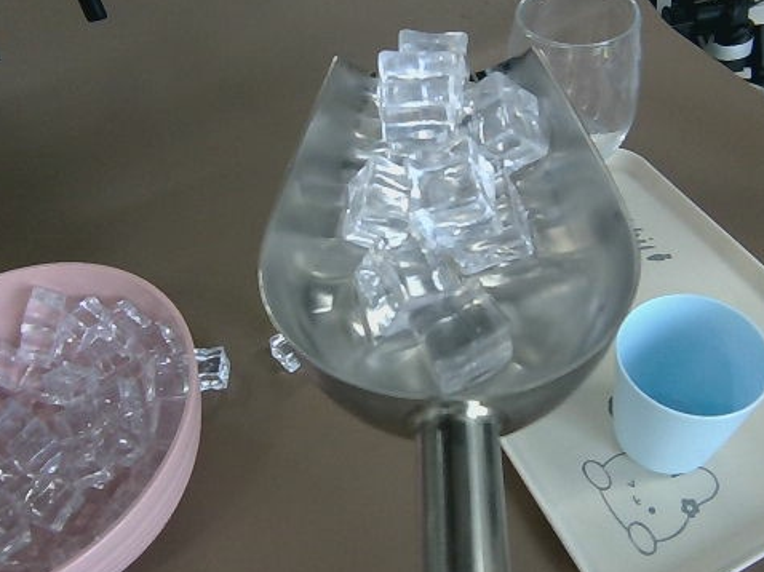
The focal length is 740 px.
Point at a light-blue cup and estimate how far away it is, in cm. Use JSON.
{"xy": [694, 360], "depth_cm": 40.9}
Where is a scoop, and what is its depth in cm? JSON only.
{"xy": [566, 301], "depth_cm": 16.8}
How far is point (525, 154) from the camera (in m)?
0.19
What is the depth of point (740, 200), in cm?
55.3
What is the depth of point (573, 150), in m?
0.18
